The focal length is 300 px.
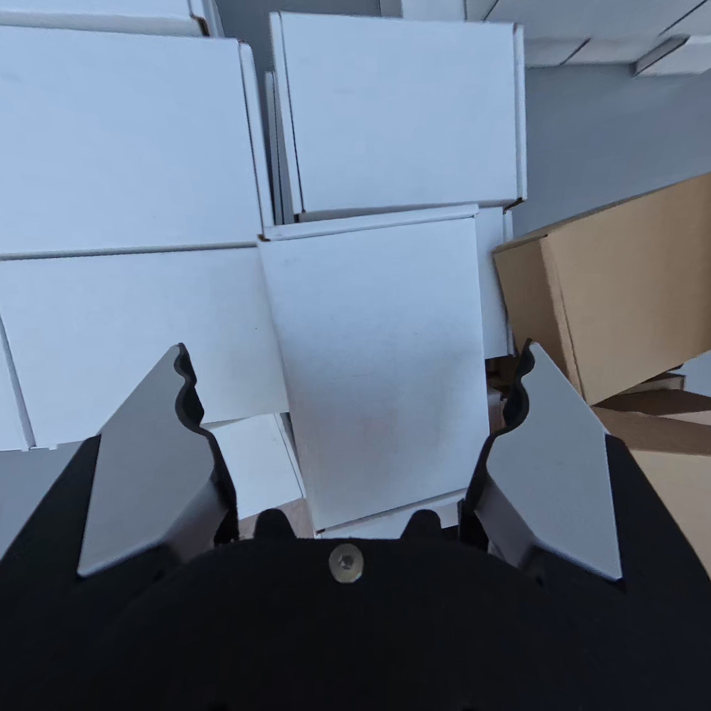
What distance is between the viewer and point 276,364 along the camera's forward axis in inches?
7.55

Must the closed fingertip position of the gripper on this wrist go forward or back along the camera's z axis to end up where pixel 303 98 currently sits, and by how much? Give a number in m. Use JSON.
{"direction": "forward", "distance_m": 0.019}

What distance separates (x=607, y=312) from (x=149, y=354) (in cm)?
26.9

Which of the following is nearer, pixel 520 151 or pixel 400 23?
pixel 400 23

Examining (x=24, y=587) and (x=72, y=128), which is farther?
(x=72, y=128)

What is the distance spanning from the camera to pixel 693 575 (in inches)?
2.03

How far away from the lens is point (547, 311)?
0.174 meters

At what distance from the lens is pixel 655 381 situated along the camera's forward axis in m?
0.239

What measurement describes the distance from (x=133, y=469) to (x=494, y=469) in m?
0.084

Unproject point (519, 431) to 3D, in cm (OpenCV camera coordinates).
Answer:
(4.3, 2.0, 7.8)

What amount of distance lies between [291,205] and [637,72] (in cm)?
51.0

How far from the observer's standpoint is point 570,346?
17.3 centimetres

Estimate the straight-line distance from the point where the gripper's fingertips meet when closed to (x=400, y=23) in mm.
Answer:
184

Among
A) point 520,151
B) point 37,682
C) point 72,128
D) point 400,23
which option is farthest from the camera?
point 520,151

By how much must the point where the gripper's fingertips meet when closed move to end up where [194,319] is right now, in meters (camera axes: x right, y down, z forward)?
(-0.096, -0.007, 0.026)

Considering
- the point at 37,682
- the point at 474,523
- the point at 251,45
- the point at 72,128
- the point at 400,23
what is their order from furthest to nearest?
the point at 251,45, the point at 400,23, the point at 72,128, the point at 474,523, the point at 37,682

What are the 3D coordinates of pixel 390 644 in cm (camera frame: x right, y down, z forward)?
(0.5, 4.0, 4.2)

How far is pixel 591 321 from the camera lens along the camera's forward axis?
17.1cm

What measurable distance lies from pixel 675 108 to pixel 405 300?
55.9cm

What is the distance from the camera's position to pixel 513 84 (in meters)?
0.193

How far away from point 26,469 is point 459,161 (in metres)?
0.498

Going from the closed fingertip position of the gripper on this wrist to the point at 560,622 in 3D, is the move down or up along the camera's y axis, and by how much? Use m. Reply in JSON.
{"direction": "down", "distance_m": 0.053}

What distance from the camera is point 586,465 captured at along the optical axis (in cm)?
7.0

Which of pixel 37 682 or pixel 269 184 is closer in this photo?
pixel 37 682

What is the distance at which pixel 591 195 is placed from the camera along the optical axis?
1.288ft

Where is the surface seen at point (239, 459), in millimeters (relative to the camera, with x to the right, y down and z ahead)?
(-118, 106, 304)

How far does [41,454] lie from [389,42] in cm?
47.8
